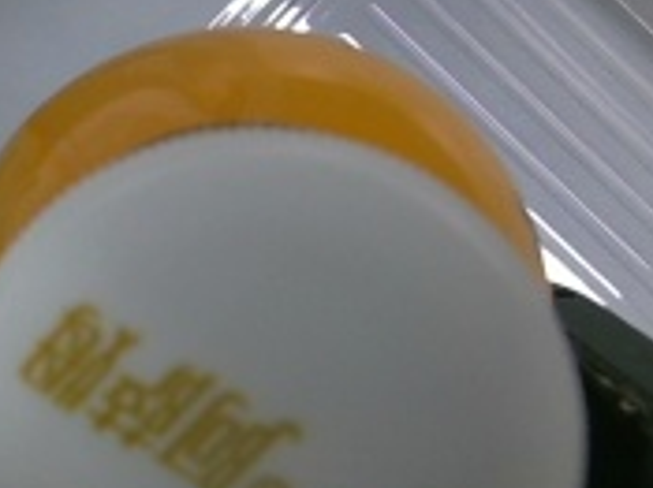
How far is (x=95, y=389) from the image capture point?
0.062m

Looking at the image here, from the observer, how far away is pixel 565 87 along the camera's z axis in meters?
0.216

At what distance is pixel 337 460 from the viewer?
0.065m

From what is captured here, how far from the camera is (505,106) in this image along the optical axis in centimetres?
21.4

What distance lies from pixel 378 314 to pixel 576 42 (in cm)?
16.9

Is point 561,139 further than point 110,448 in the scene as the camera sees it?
Yes

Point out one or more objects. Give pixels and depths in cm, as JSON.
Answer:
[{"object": "white-capped orange bottle", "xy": [259, 389], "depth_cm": 6.4}]

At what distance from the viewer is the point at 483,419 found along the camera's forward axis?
67 mm

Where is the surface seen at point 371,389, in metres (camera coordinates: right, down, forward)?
(0.003, 0.011, 0.065)

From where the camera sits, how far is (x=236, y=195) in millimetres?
64

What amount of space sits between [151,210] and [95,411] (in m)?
0.017

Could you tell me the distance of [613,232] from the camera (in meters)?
0.219

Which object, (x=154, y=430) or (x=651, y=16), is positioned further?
(x=651, y=16)

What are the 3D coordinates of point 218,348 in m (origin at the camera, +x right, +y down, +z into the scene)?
(-0.009, 0.008, 0.063)

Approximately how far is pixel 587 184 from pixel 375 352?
0.165 m

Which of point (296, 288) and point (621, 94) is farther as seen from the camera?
point (621, 94)

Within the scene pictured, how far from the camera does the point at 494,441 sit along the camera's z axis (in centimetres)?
6.8
